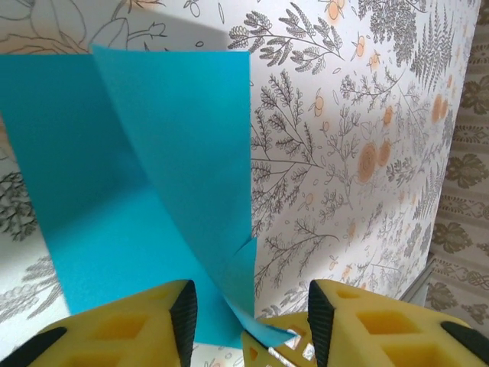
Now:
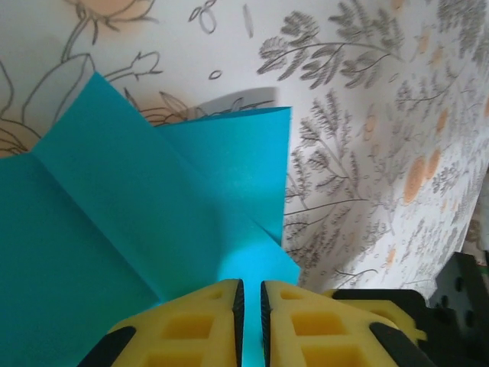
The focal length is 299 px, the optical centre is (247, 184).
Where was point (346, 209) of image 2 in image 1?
[304, 171]
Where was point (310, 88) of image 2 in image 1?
[267, 65]
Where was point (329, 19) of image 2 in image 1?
[279, 19]
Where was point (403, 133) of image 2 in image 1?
[350, 118]
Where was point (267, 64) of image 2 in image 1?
[235, 43]
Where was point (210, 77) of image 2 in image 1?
[196, 45]
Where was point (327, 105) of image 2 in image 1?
[281, 81]
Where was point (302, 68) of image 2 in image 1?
[260, 50]
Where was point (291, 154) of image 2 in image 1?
[254, 111]
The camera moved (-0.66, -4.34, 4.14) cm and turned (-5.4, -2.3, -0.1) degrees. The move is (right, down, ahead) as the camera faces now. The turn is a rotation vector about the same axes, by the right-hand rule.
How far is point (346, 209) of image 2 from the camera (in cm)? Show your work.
Same point in image 1: (304, 171)
Lens distortion: small
With the camera's turn undone = (304, 171) rotated by (5.4, 2.3, 0.1) degrees = (317, 142)
Parallax in y = 142 - 209 = -67 px
Pixels from centre = 142 - 184 = -42 px
Depth = (focal length · move down - pixels from centre · move ahead) / parallax = (299 · (-4.34) - (-42) · 4.14) / (-67) = (-1297.66 - (-173.88)) / (-67) = -1123.78 / (-67) = 16.8 cm
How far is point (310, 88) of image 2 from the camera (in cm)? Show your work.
Same point in image 1: (267, 65)
Lens distortion: small
With the camera's turn undone = (267, 65) rotated by (5.4, 2.3, 0.1) degrees = (280, 31)
Parallax in y = 31 - 88 = -57 px
Pixels from centre = 31 - 184 = -153 px
Depth = (focal length · move down - pixels from centre · move ahead) / parallax = (299 · (-4.34) - (-153) · 4.14) / (-57) = (-1297.66 - (-633.42)) / (-57) = -664.24 / (-57) = 11.7 cm
